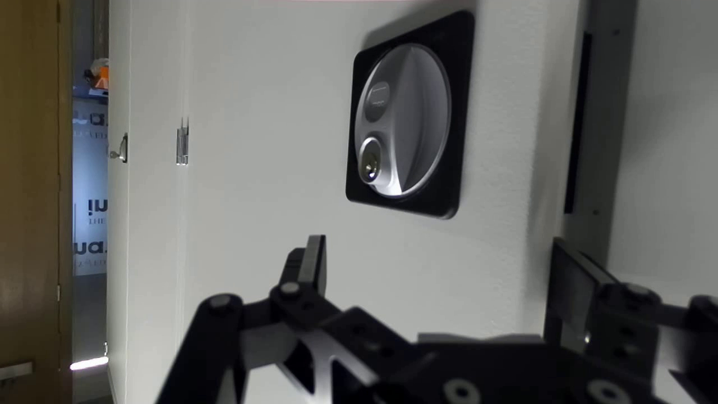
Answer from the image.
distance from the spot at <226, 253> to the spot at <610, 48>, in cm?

45.1 centimetres

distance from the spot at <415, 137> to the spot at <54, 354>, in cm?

300.0 centimetres

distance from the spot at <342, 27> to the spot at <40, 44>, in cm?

280.6 centimetres

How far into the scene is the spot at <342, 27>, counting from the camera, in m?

0.278 metres

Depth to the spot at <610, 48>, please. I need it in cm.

16.4 centimetres

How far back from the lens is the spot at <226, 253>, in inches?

19.6 inches

